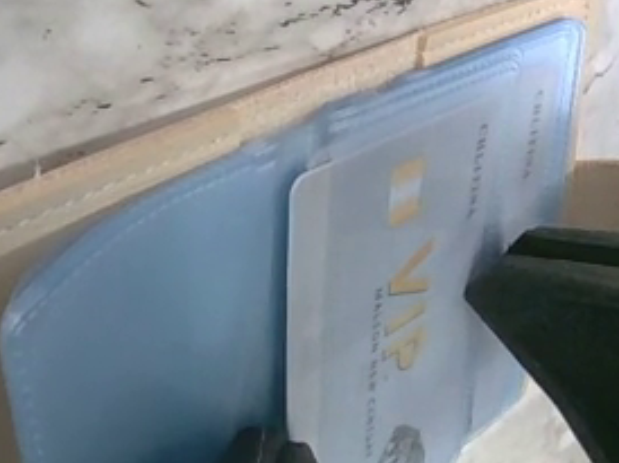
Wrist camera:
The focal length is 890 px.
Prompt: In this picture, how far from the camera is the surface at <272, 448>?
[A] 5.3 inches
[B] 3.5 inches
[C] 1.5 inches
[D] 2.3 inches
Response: A

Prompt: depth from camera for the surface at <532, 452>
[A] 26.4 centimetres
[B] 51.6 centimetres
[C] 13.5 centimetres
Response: A

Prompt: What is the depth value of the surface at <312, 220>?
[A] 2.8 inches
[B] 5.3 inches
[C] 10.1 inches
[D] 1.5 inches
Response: B

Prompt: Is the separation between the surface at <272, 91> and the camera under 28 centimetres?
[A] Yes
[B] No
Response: A

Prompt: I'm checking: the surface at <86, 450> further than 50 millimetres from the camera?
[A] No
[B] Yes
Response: B

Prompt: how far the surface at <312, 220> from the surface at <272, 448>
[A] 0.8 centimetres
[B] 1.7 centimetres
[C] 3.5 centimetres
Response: C

